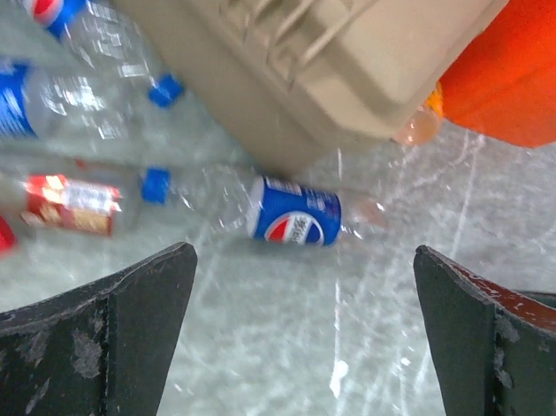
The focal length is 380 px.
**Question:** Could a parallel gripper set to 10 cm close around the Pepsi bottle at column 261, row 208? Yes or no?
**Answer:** Yes.

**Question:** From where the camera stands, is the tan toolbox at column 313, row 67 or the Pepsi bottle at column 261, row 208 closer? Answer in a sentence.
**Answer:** Looking at the tan toolbox at column 313, row 67 and the Pepsi bottle at column 261, row 208, what sits nearer the lens is the tan toolbox.

